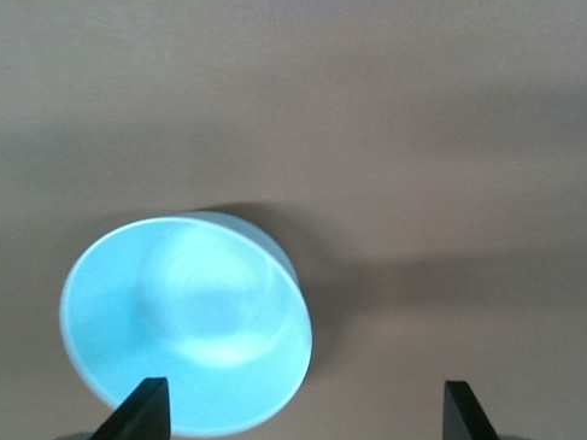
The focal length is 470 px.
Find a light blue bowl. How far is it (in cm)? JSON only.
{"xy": [189, 298], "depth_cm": 26.1}
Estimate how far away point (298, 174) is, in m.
0.239
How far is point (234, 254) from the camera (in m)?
0.251
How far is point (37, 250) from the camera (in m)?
0.255
